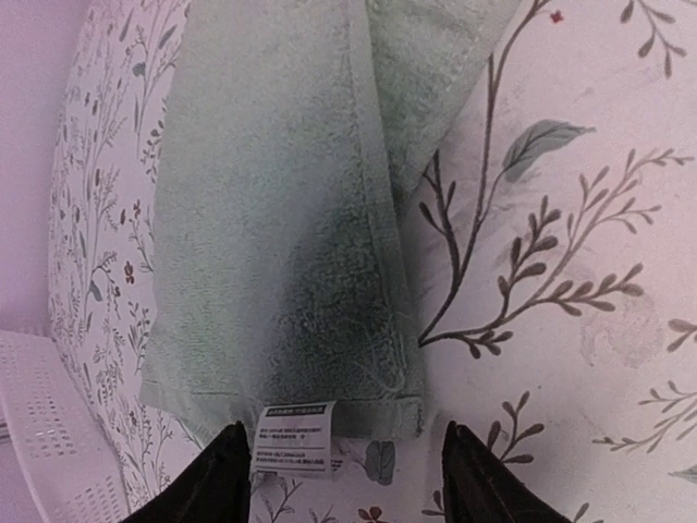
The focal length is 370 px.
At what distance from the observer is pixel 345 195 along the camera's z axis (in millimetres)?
114

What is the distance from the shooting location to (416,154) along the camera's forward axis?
0.101 m

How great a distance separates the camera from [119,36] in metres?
0.242

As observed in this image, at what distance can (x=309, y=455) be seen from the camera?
108 millimetres

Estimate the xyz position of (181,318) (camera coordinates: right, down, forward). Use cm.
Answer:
(-8.1, 3.1, 17.0)

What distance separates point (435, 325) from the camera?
0.342 ft

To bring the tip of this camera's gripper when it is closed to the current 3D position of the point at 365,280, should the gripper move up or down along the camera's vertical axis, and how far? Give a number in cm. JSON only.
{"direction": "up", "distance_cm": 4.4}

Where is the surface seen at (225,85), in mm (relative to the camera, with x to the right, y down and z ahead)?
(-54, -78, 152)

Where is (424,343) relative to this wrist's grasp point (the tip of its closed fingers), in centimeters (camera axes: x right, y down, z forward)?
(2.3, -2.6, 1.3)

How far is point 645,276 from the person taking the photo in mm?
70

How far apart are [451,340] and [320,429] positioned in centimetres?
5.1

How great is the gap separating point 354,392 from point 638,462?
92 mm

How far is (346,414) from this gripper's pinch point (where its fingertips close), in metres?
0.026

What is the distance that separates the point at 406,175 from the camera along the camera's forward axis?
4.10 inches

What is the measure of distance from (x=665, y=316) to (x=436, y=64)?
0.303ft

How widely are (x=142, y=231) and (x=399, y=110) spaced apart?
17.8cm

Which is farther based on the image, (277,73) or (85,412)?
(85,412)

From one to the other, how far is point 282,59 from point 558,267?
0.396ft

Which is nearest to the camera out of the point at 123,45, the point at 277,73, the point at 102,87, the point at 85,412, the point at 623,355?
the point at 623,355

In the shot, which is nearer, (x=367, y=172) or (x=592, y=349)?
(x=592, y=349)

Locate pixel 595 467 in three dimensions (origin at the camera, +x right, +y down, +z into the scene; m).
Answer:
(0.070, 0.060, 0.076)

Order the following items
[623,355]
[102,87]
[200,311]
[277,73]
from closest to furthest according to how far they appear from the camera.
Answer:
1. [623,355]
2. [277,73]
3. [200,311]
4. [102,87]

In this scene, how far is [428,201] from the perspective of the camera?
103mm

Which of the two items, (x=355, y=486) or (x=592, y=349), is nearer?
(x=592, y=349)

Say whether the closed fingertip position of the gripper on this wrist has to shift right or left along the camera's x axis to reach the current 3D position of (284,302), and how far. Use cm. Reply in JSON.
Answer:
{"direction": "left", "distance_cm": 2.1}

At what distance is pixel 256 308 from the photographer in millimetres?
137

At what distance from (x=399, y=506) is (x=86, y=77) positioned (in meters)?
0.445
